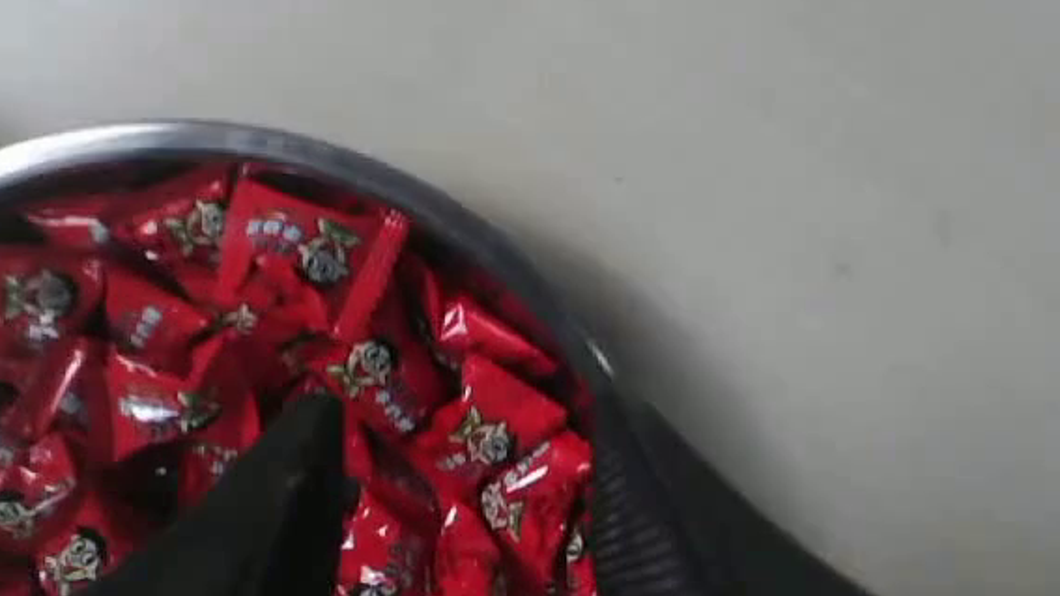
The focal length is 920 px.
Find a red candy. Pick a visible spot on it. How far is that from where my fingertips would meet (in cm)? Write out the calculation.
Where the fingertips would meet: pixel (469, 457), depth ~ 12.0 cm
Red candy: pixel (528, 499), depth ~ 21.8 cm
Ahead = object depth - fingertip depth = 21.8 - 12.0 = 9.8 cm
Right of the fingertips ~ 1.3 cm
Down from the fingertips ~ 3.6 cm
Distance = sqrt(ahead**2 + right**2 + down**2) = sqrt(9.8**2 + 1.3**2 + 3.6**2) = 10.5 cm
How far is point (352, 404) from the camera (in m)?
0.218
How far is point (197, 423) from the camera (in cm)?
21.4
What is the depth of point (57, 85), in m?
0.244
